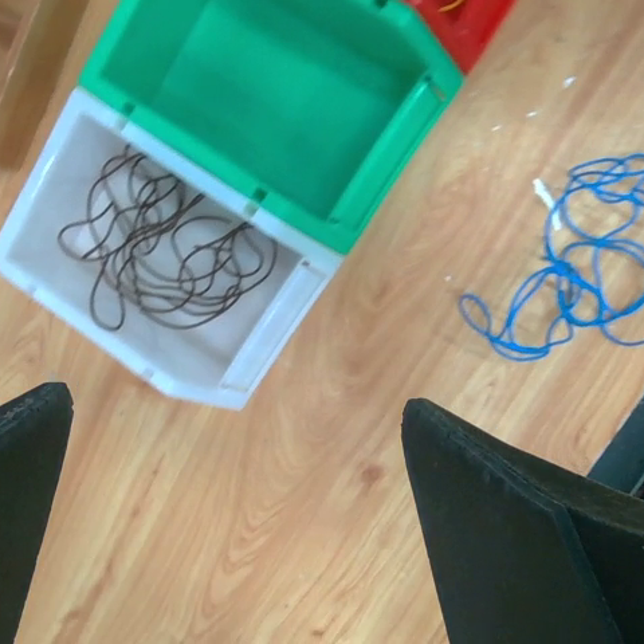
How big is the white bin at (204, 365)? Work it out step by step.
Physical size ≈ 18.3 cm
Edges: (28, 180), (284, 345)
Size in pixels = sqrt((284 - 28)^2 + (345 - 180)^2) = 305 px
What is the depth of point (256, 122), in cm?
38.2
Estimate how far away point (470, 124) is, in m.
0.357
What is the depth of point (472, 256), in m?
0.368
